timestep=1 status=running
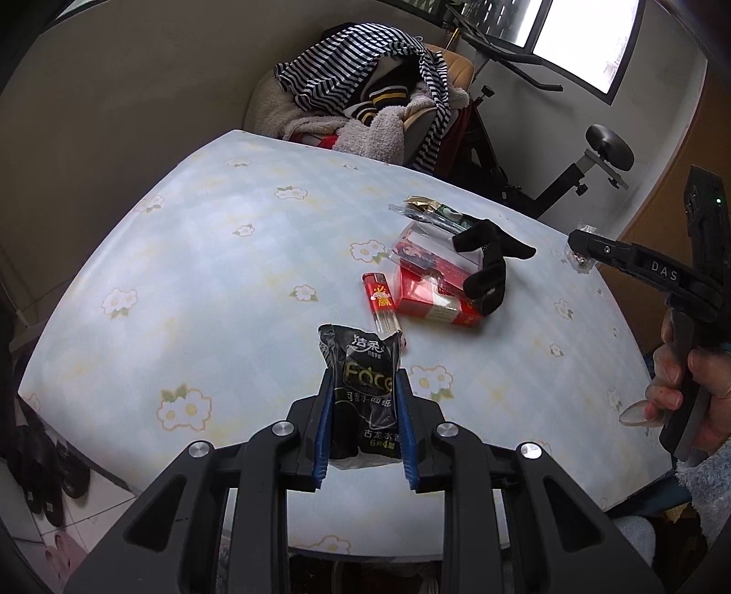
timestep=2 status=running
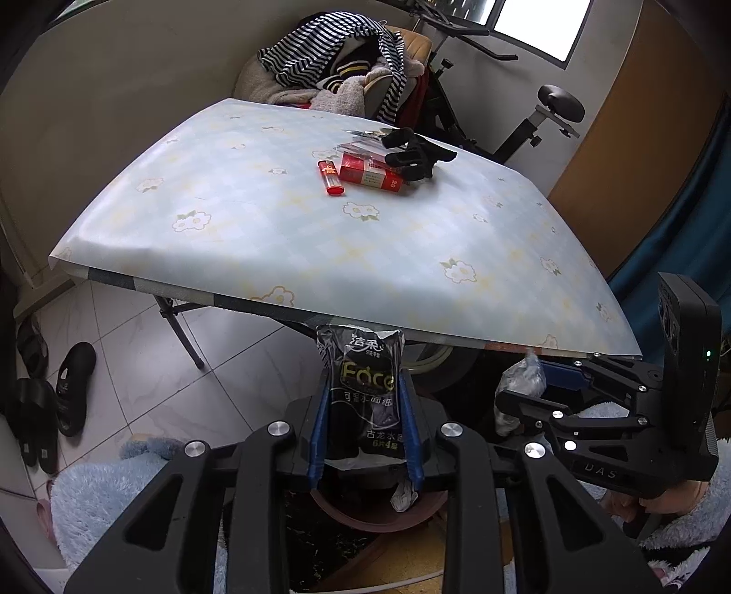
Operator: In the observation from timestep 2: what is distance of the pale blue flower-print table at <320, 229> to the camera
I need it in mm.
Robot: 291 mm
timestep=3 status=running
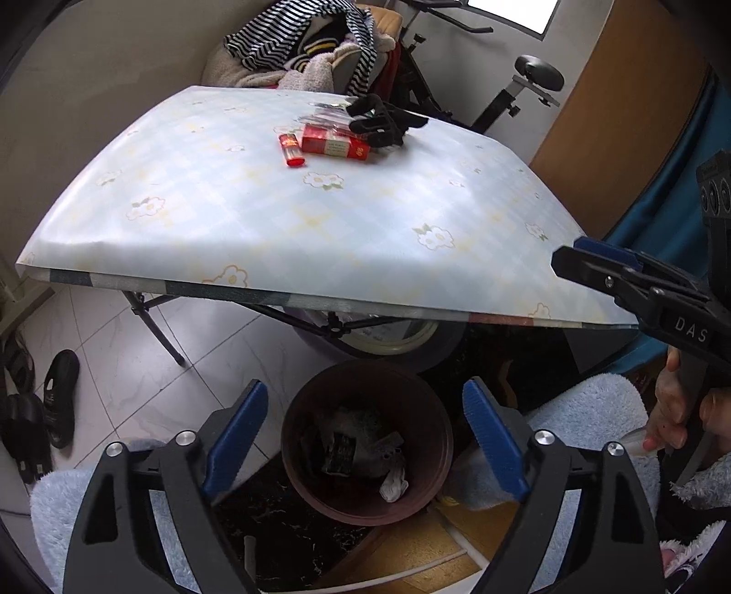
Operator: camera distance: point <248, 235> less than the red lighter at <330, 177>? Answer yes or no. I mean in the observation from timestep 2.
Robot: yes
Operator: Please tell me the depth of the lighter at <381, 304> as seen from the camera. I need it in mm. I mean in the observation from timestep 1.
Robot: 257 mm
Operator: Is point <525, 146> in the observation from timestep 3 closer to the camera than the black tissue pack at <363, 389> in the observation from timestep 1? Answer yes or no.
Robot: no
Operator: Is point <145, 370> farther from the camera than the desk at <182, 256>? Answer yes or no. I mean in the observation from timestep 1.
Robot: no
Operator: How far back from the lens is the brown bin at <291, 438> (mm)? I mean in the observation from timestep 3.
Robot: 359 mm
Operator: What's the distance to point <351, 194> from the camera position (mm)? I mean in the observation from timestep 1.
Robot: 385 mm
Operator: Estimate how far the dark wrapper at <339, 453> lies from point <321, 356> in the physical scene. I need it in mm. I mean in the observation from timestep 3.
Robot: 273 mm
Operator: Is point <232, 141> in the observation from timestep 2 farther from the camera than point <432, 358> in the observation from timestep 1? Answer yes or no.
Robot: yes
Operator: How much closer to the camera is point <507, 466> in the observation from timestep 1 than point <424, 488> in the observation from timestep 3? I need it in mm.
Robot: 292 mm
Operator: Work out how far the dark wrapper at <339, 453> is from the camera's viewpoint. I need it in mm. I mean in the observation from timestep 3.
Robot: 480 mm
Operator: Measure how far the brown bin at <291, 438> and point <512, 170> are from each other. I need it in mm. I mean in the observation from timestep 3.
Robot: 644 mm
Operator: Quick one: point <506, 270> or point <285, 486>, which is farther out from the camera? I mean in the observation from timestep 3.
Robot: point <285, 486>
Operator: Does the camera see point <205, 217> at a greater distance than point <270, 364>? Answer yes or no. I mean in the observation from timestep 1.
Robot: yes
